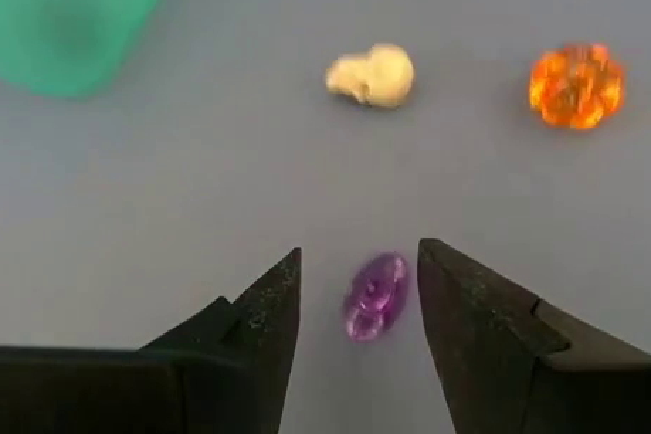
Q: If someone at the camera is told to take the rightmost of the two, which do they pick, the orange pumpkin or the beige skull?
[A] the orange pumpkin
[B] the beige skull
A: A
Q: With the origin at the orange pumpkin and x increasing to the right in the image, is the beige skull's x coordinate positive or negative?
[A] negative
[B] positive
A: A
